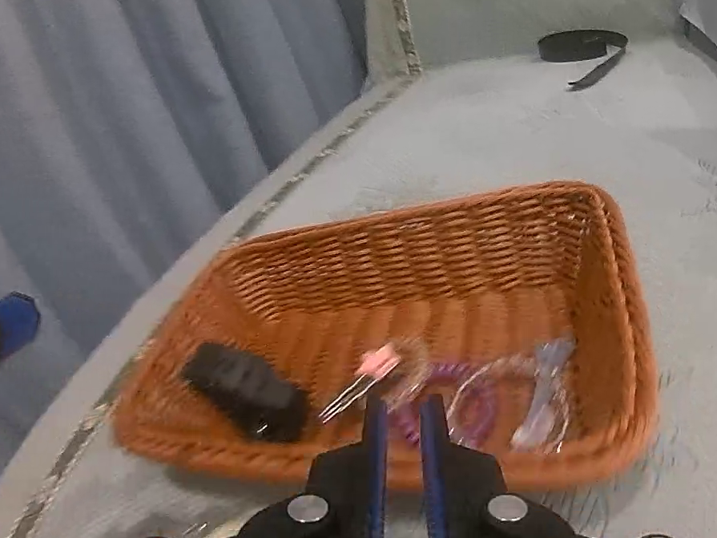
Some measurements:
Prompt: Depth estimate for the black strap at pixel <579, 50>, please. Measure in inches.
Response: 31.5 in

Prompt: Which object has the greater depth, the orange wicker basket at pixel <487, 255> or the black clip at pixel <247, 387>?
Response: The orange wicker basket

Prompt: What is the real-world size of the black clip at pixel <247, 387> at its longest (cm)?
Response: 7.4 cm

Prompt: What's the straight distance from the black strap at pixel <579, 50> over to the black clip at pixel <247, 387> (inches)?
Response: 33.8 in

